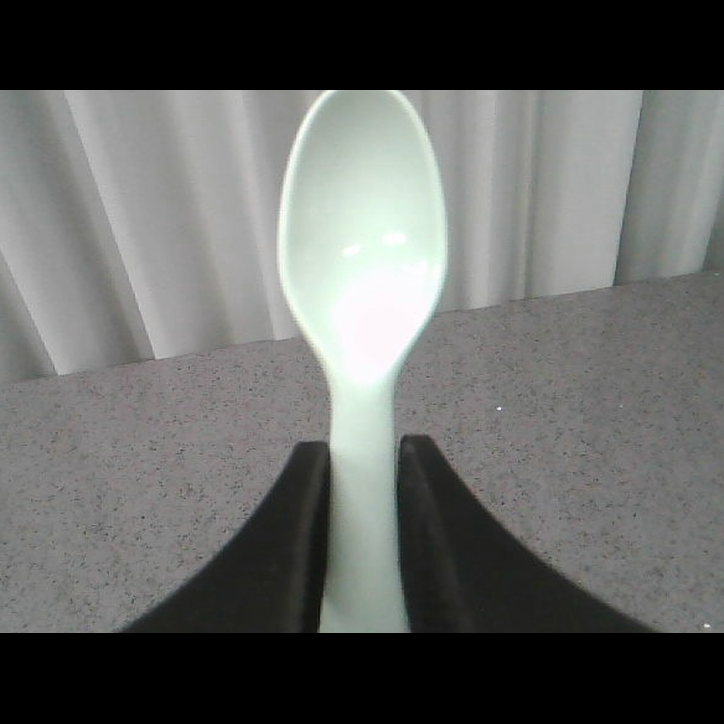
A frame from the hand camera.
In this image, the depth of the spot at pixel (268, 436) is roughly 63.3 cm.
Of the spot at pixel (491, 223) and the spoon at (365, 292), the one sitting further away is the spot at pixel (491, 223).
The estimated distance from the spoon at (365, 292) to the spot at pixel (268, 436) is 48.7 cm.
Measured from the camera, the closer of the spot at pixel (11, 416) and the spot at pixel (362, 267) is the spot at pixel (362, 267).
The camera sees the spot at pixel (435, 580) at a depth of 8.1 cm.
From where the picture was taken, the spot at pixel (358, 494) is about 10.8 cm away.
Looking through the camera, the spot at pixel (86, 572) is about 52.7 cm away.
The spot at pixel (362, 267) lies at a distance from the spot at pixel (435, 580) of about 10.4 cm.
